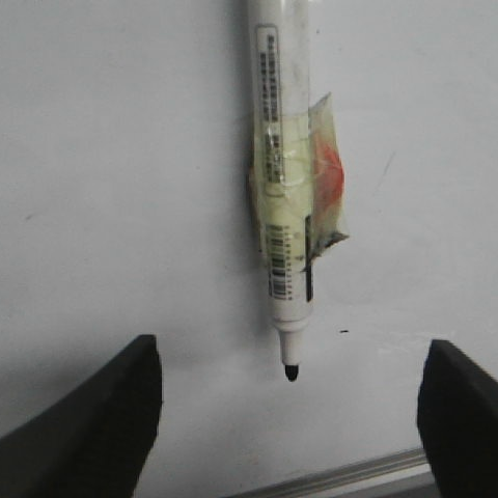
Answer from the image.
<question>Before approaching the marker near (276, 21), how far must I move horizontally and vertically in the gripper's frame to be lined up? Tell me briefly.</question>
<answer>Move 0.3 centimeters to the left and 7.5 centimeters up.</answer>
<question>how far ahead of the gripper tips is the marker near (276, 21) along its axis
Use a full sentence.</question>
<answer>In the pointing direction, the distance still to close between the jaws and the marker near (276, 21) is 3.8 centimeters.</answer>
